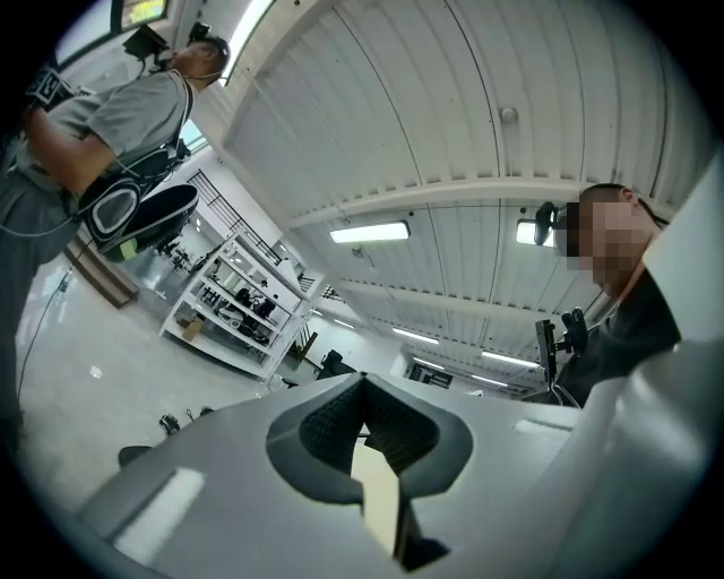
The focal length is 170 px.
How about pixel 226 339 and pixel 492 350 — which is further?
pixel 492 350

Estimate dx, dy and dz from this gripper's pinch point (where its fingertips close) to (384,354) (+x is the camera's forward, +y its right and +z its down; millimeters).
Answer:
(5830, 809, 2331)

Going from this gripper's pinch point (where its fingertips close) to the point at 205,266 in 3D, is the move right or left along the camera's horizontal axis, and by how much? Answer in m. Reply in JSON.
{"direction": "left", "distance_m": 2.187}

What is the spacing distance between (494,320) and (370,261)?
242.7cm

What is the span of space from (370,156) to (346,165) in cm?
34.1

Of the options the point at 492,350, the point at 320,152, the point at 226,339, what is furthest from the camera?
the point at 492,350

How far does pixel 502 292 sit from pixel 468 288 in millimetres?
503

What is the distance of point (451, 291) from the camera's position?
264.3 centimetres

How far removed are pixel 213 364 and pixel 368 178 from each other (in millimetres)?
3396

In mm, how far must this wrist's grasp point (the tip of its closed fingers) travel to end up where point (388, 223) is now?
1789

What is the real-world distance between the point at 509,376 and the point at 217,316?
750.9 centimetres

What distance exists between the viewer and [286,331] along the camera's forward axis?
3.408 metres

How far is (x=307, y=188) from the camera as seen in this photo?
229.1 centimetres

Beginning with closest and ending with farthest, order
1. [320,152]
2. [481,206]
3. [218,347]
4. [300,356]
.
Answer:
[481,206] < [320,152] < [218,347] < [300,356]

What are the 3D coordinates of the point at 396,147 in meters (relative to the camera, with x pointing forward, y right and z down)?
(1.312, 0.327, -1.323)

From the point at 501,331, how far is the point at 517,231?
8.360 ft

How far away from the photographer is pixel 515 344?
8.975 ft

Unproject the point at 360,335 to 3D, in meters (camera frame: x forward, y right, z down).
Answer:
(6.669, -0.048, 1.852)

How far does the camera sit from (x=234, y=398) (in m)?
1.729

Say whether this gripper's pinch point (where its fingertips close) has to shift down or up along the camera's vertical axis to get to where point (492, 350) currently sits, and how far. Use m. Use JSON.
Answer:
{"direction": "down", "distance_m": 1.423}

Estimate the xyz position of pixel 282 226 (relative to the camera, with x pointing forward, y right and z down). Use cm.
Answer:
(316.8, -160.2, -126.2)

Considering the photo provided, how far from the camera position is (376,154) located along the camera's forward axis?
4.781ft

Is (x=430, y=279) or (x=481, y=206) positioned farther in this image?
(x=430, y=279)

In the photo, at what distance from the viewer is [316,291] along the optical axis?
12.767 feet

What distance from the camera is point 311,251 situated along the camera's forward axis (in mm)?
3764

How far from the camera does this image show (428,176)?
4.633 feet

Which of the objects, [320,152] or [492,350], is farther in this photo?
[492,350]
